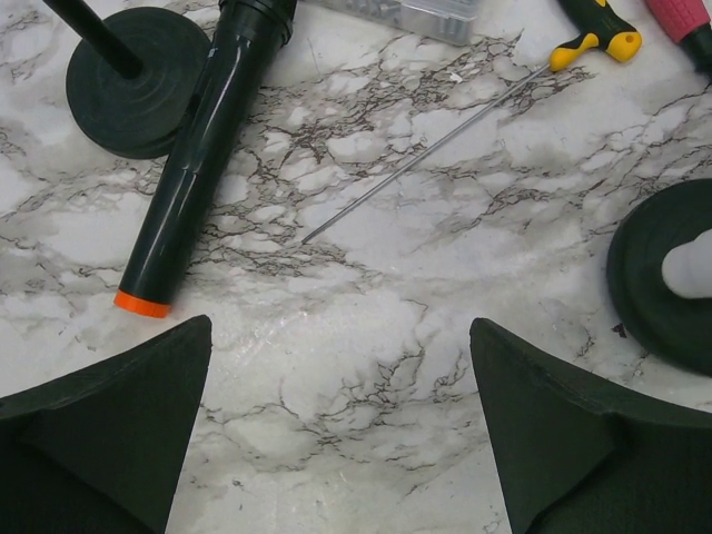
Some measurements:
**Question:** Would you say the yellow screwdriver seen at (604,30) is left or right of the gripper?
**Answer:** Right.

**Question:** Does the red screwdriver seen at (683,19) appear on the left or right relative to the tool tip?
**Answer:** Right.

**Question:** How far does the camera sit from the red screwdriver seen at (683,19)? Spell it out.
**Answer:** Two hundred seventy-four millimetres.

